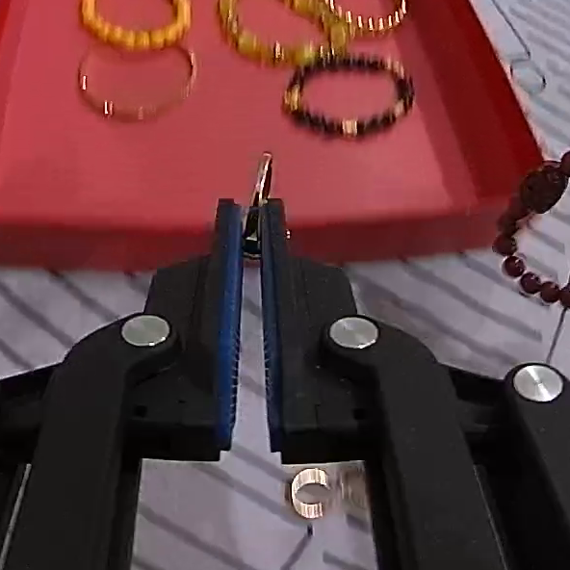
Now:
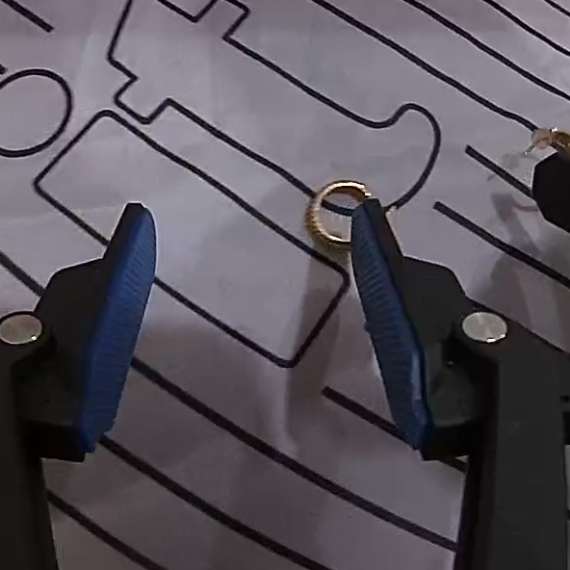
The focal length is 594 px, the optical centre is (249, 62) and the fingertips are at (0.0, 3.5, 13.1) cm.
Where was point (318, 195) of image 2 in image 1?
[294, 484]
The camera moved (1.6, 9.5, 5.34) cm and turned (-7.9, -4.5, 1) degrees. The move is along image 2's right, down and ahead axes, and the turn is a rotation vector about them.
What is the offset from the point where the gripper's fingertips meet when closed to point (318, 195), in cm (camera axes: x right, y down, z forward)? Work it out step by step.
In image 1: (294, 484)
Lens distortion: too large to triangulate
Depth by eye ≈ 14.1 cm
Right of the camera = (x - centre x) · depth / focal length = (318 - 249) · 14.1 / 594 = 1.6 cm
Down from the camera = (y - centre y) · depth / focal length = (195 - 62) · 14.1 / 594 = 3.2 cm
From the fingertips = (right, down, depth) - fingertips = (1.6, 3.2, 14.1) - (0.0, 3.5, 13.1) = (1.6, -0.3, 1.0) cm
Is that point where the fingertips would close? maybe
